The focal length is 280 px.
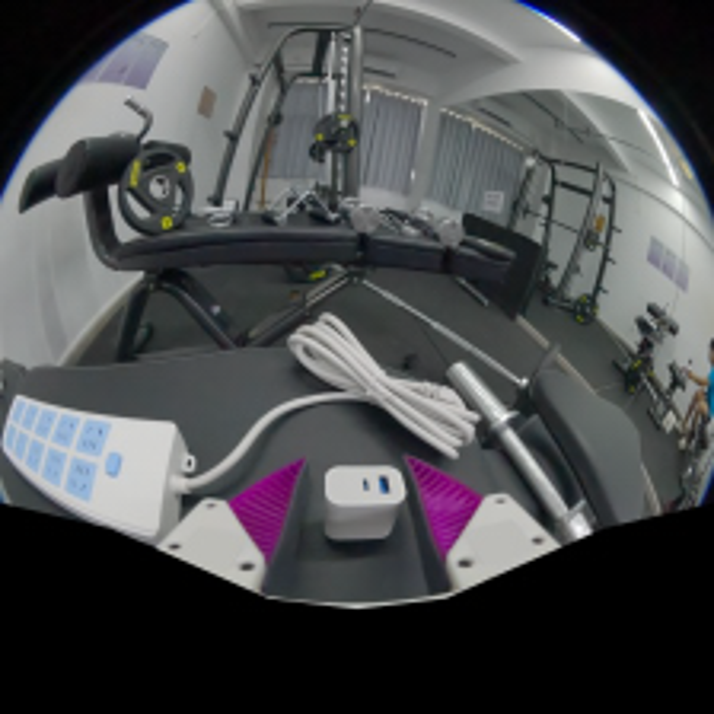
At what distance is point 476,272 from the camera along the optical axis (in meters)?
0.720

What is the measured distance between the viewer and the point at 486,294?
2.376 m

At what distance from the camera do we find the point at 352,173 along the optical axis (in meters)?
1.657

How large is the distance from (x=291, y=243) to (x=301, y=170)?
3.827 m

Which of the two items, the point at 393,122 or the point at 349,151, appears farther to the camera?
the point at 393,122

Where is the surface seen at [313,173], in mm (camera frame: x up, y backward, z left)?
(2705, -3468, 645)

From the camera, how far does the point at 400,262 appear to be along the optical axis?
68.1cm

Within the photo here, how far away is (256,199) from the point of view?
3554 millimetres

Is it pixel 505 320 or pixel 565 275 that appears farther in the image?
pixel 565 275

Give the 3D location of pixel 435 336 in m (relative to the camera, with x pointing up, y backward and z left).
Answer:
(0.112, -1.554, -0.444)

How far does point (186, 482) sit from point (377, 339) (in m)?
1.281

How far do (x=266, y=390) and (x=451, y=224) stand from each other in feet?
2.099

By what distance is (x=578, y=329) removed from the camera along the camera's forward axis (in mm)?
2449

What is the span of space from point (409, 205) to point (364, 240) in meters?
4.034

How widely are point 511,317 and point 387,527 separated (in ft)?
7.786

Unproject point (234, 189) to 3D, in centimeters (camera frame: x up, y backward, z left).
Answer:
(229.3, -306.3, 169.7)

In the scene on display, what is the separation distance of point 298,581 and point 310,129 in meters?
4.531

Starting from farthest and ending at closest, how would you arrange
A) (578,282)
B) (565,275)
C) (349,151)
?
1. (578,282)
2. (565,275)
3. (349,151)

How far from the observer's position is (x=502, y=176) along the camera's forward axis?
3.755 m

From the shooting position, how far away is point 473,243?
717 millimetres

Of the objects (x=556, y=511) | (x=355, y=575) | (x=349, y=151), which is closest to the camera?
(x=355, y=575)

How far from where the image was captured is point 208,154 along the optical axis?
2085mm

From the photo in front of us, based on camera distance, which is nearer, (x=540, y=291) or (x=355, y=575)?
(x=355, y=575)
